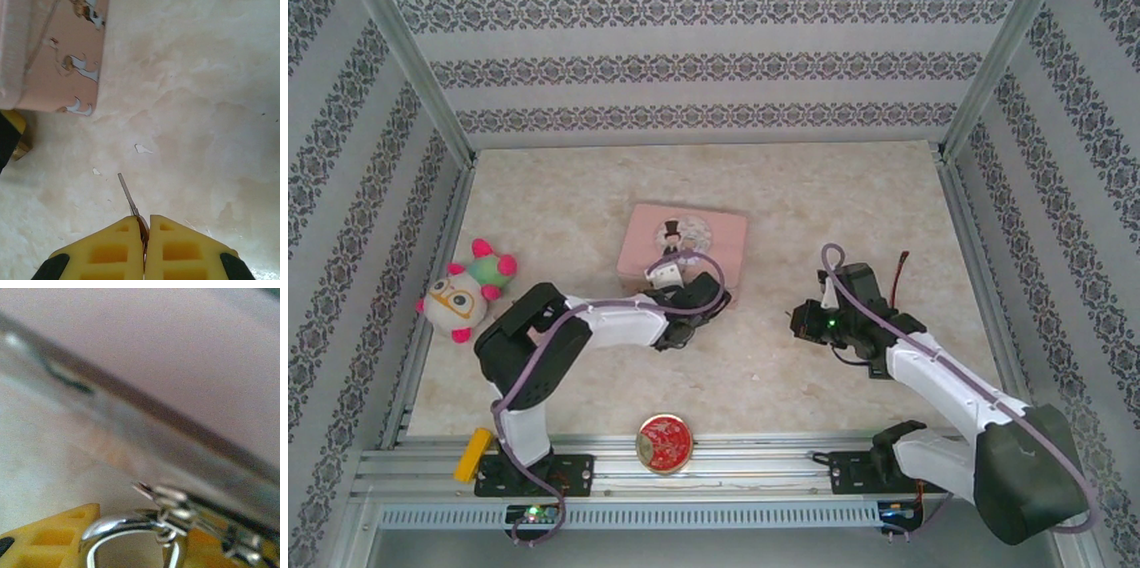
[INFO] the surface at <0, 505> observed depth (mm): 89
[INFO] closest to lens, the surface at <38, 544> or the surface at <138, 546>: surface at <38, 544>
[INFO] the surface at <85, 520> compared to the surface at <58, 490>, nearer: surface at <85, 520>
[INFO] viewer distance to the surface at <30, 515> (mm): 91
